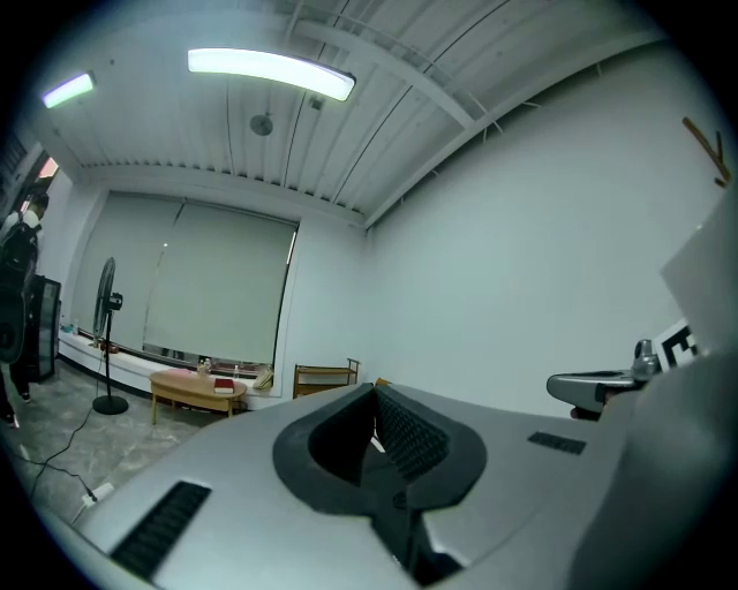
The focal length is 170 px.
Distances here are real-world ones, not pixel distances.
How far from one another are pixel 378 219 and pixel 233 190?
2074 mm

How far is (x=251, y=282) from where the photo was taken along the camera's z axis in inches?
75.94

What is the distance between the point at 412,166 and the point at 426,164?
0.762 feet

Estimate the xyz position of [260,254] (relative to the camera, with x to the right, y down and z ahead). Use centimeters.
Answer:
(-147.1, -53.9, 202.7)

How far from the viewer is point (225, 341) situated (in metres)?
1.673

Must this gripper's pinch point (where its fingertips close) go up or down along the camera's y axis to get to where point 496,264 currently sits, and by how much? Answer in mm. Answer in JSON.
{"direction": "up", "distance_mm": 249}

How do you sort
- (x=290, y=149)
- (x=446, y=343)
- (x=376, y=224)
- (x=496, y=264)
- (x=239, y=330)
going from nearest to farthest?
(x=496, y=264) < (x=446, y=343) < (x=290, y=149) < (x=239, y=330) < (x=376, y=224)

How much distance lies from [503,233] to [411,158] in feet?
4.328

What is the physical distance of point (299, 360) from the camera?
1.932 m

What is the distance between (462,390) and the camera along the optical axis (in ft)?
3.230

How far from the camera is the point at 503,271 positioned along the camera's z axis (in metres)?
0.920

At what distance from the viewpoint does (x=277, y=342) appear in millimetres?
1835

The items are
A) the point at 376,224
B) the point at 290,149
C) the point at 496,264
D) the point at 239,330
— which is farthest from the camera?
the point at 376,224

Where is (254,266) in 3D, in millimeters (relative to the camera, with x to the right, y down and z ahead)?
(-1511, -364, 1972)

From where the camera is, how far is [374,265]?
7.723 feet

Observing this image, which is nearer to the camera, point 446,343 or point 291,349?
point 446,343

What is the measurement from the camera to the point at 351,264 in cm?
248.6

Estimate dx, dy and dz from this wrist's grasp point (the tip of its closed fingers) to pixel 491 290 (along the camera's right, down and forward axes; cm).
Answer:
(74.1, -8.0, 86.2)

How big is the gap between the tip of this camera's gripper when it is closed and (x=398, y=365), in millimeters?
1607

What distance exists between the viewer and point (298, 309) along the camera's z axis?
203.5 centimetres

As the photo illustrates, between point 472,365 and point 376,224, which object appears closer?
point 472,365

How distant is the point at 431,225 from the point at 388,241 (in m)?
0.725

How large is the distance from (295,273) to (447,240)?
1.767m

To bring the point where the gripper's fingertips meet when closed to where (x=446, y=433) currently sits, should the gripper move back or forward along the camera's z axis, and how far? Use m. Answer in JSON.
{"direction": "back", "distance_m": 0.055}

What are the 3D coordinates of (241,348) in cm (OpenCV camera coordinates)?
(-156.2, 64.1, 175.3)

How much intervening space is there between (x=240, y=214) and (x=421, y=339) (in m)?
2.739
